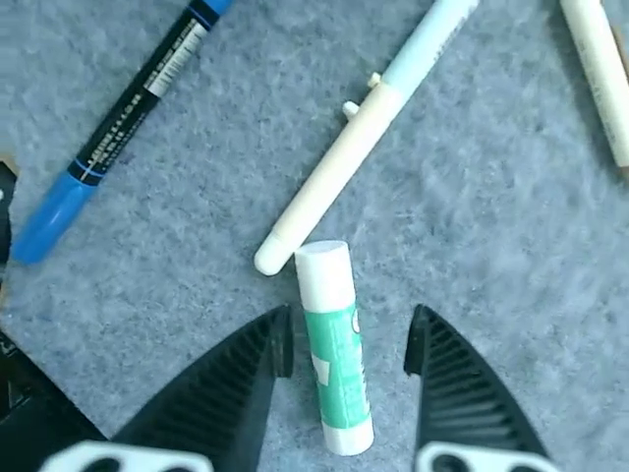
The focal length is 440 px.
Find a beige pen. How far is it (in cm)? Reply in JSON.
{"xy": [601, 80], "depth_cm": 15.1}
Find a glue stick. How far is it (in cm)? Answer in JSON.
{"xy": [334, 355], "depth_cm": 16.0}
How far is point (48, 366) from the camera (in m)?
0.181
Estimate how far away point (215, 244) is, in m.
0.171
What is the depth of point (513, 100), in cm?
15.9
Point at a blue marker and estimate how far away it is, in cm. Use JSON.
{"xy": [109, 129], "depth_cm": 15.0}
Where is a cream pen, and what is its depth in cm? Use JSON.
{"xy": [364, 129], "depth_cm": 15.2}
